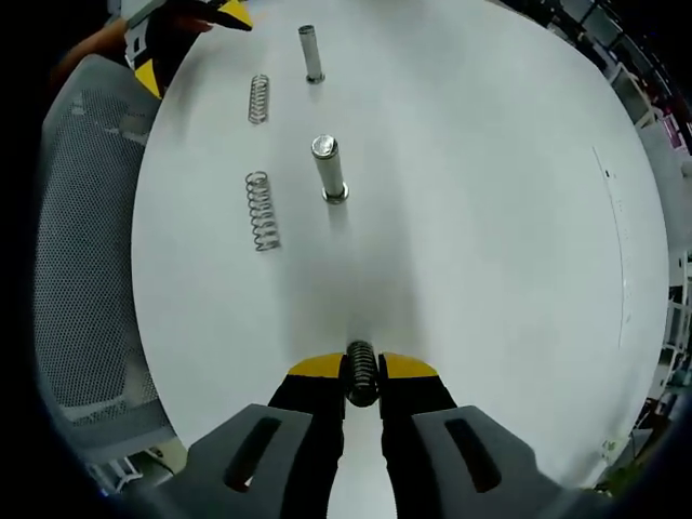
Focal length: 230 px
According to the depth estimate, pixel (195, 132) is 15 cm from the camera.
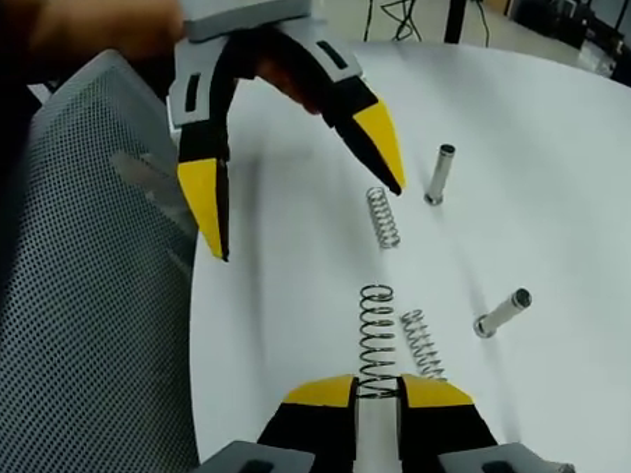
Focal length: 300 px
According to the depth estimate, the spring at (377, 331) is 18 cm from the camera.
